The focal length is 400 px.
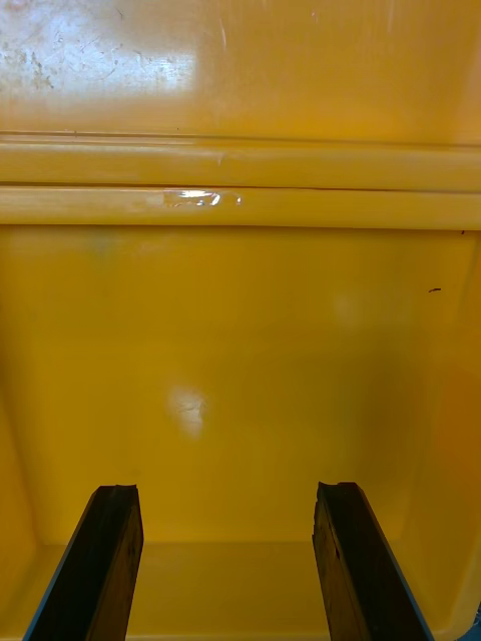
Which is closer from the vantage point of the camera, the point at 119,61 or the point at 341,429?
the point at 119,61

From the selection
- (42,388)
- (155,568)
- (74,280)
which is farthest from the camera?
(155,568)

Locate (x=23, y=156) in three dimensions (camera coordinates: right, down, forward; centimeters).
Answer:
(-8.1, -6.0, 15.3)

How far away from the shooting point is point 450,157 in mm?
154

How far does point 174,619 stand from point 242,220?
285 mm

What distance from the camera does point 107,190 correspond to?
0.515 feet

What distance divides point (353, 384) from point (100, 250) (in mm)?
184

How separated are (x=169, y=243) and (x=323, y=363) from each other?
125 millimetres

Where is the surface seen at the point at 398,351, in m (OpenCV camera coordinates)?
(0.110, 0.026, 0.258)

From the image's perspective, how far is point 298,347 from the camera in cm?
25.5

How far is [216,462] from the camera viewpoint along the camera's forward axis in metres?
0.29

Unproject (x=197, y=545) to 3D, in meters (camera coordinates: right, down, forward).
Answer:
(-0.027, 0.191, 0.317)

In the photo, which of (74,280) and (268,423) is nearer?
(74,280)

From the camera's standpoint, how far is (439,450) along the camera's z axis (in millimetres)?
275

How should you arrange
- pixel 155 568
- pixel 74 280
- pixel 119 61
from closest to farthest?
pixel 119 61 → pixel 74 280 → pixel 155 568

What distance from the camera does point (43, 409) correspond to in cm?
26.9

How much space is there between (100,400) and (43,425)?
0.05 meters

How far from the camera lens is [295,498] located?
0.30 metres

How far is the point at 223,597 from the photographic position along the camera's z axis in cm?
28.8

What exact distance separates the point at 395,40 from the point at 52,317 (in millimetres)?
243

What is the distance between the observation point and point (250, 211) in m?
0.16

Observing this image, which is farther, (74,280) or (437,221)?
(74,280)

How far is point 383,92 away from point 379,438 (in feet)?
0.73
